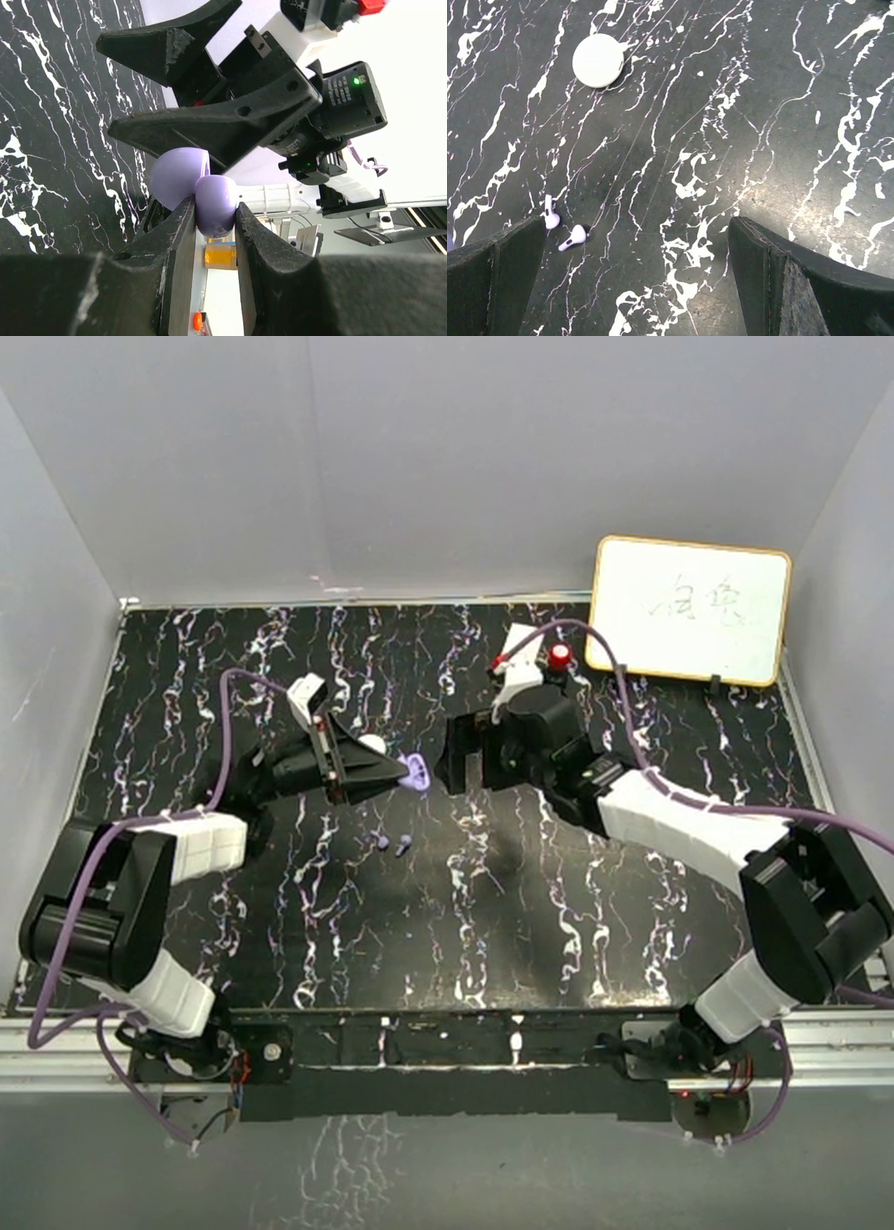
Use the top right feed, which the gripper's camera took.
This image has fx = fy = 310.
Centering the tool tip on the white case at x=598, y=59 calls for a sideways translation of 1.6 in left.
To be level with the white case at x=598, y=59, the gripper must still advance 7.6 in.
